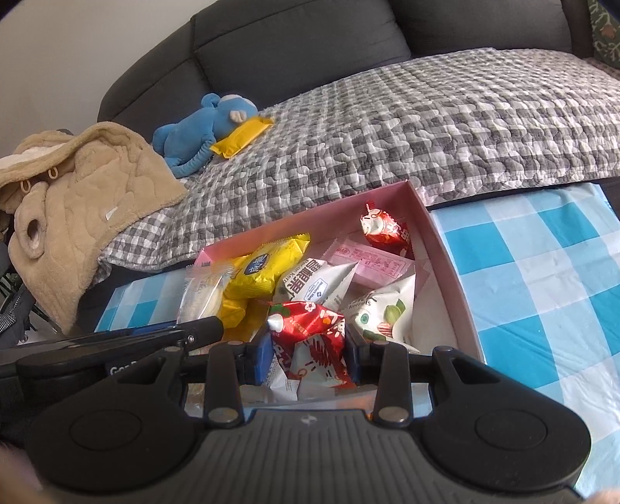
Measured from the camera, the closer of pixel <502, 405> and the pink box near <449, 271> is pixel <502, 405>.
The extra depth of pixel <262, 31> over pixel <285, 206> is 25.0 cm.
The depth of pixel <161, 140> is 63.9 cm.
